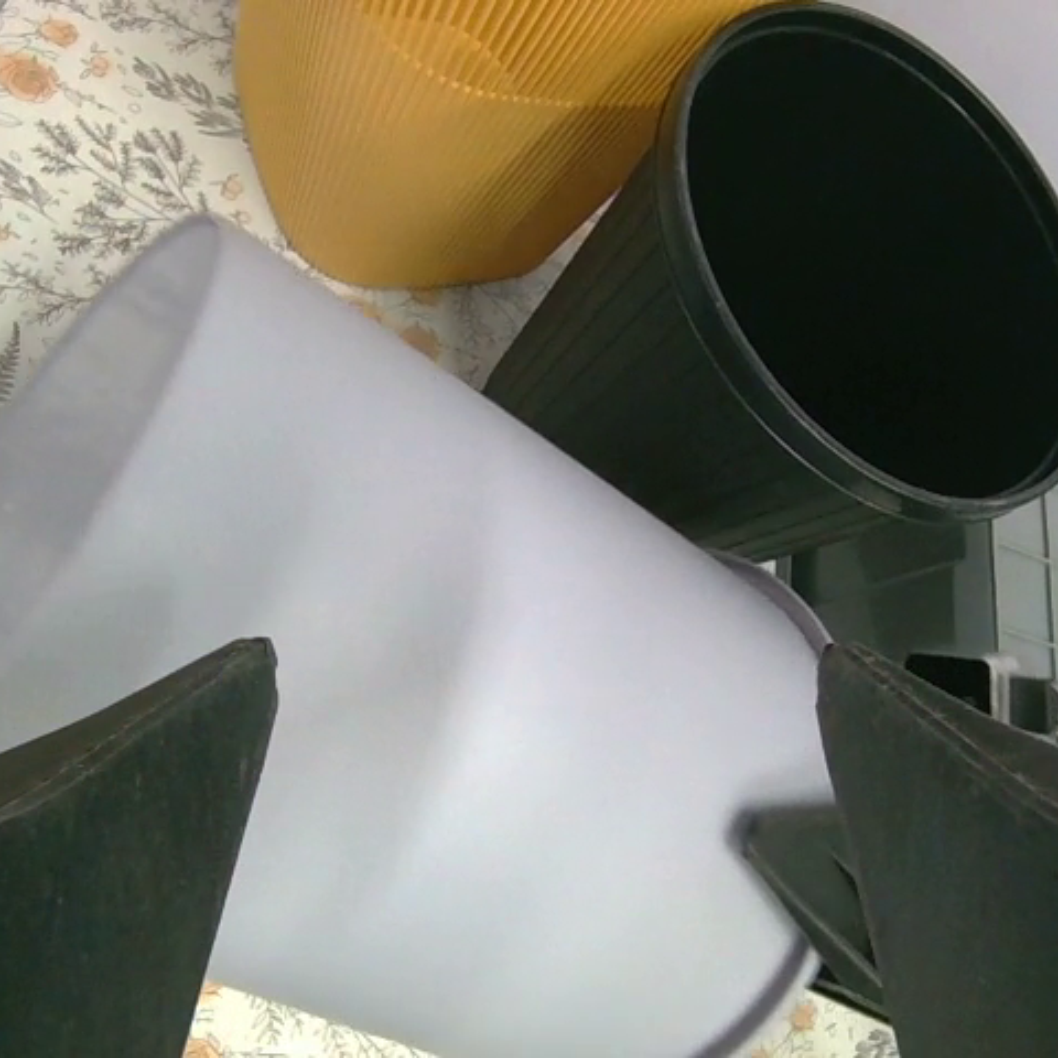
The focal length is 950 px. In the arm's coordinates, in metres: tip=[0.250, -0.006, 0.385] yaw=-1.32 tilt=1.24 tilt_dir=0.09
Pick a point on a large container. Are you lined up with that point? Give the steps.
Large container: at (243, 479)
Where the gripper would land, going straight down: (392, 727)
Gap right in the picture ≈ -0.041 m
Gap up in the picture ≈ 0.051 m
Picture right, in the arm's axes = (cos(yaw), sin(yaw)) = (cos(-1.32), sin(-1.32)) = (0.248, -0.969)
Picture up, in the arm's axes = (-sin(yaw), cos(yaw)) = (0.969, 0.248)
Move = gap right · picture right + gap up · picture up = -0.041 · (0.248, -0.969) + 0.051 · (0.969, 0.248) = (0.039, 0.052) m
Goal = tip + move = (0.250, -0.006) + (0.039, 0.052) = (0.289, 0.046) m
Length of the move = √(0.039² + 0.052²) = 0.065 m
Lined up (within 0.02 m)? 0.065 ≥ 0.02, so no
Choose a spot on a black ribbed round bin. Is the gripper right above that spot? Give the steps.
Black ribbed round bin: at (801, 353)
Where the gripper would land, going straight down: (392, 727)
Gap right in the picture ≈ 0.272 m
Gap up in the picture ≈ 0.250 m
Picture right, in the arm's axes = (cos(yaw), sin(yaw)) = (cos(-1.32), sin(-1.32)) = (0.248, -0.969)
Picture up, in the arm's axes = (-sin(yaw), cos(yaw)) = (0.969, 0.248)
Move = gap right · picture right + gap up · picture up = 0.272 · (0.248, -0.969) + 0.250 · (0.969, 0.248) = (0.310, -0.202) m
Goal = tip + move = (0.250, -0.006) + (0.310, -0.202) = (0.560, -0.208) m
Length of the move = √(0.310² + (-0.202)²) = 0.370 m
Lined up (within 0.02 m)? 0.370 ≥ 0.02, so no
